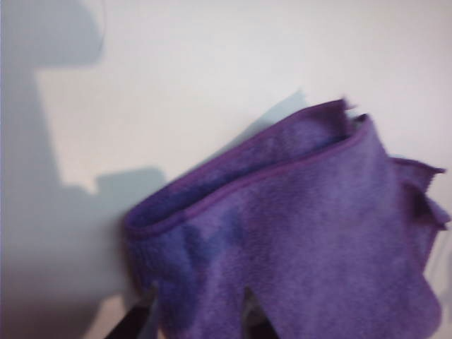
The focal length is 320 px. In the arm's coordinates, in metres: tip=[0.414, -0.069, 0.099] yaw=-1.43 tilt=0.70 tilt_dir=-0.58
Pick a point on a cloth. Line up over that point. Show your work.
Cloth: pixel (297, 240)
Where the gripper would land: (161, 262)
Gap right in the picture ≈ 0.072 m
Gap up in the picture ≈ 0.003 m
Picture right, in the arm's axes = (cos(yaw), sin(yaw)) = (cos(-1.43), sin(-1.43)) = (0.140, -0.990)
Picture up, in the arm's axes = (-sin(yaw), cos(yaw)) = (0.990, 0.140)
Move = gap right * picture right + gap up * picture up = 0.072 * (0.140, -0.990) + 0.003 * (0.990, 0.140) = (0.013, -0.071) m
Target = tip + move = (0.414, -0.069) + (0.013, -0.071) = (0.427, -0.140) m
Length of the move = sqrt(0.013^2 + (-0.071)^2) = 0.072 m
Lined up before the move (within 0.02 m)? 0.072 >= 0.02, so no
